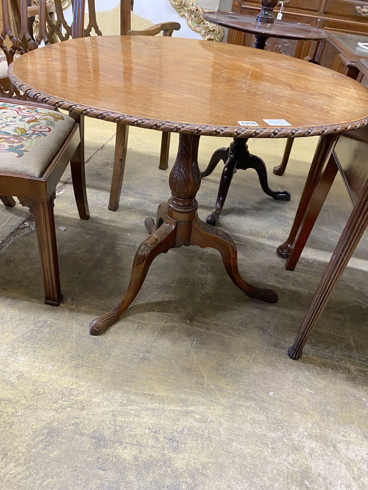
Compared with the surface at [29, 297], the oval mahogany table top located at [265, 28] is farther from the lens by 1.0 feet.
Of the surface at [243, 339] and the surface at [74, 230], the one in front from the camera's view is the surface at [243, 339].
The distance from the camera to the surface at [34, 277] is 5.9 feet.
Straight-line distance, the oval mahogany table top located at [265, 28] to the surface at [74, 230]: 3.7 feet.
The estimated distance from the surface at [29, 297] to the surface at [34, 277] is 0.3 feet.
